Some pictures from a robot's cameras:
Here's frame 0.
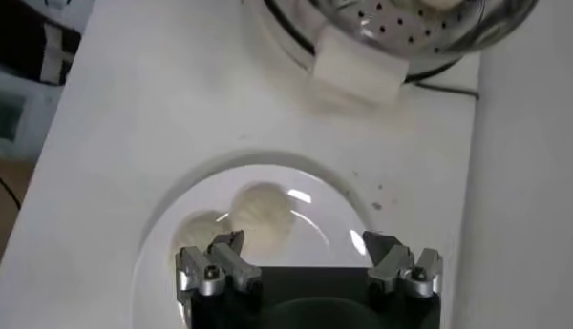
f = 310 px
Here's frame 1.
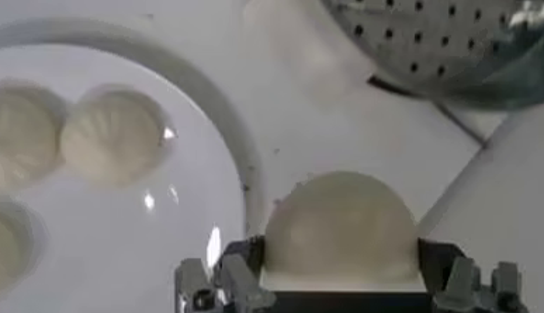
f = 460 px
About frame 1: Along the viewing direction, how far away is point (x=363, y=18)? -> I'd say 13.3 inches.
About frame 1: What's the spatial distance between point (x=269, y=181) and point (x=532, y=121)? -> ~13.0 inches
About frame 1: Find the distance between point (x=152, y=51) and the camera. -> That's 17.4 inches.
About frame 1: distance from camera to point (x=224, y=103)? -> 18.6 inches, roughly.
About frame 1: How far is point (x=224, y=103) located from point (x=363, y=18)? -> It's about 7.3 inches.
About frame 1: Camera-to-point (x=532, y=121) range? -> Approximately 21.0 inches.
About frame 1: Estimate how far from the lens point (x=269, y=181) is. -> The camera is 19.9 inches from point (x=269, y=181).
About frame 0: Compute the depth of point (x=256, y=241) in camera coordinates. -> Around 16.3 inches.
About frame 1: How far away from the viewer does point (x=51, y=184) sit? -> I'd say 17.7 inches.
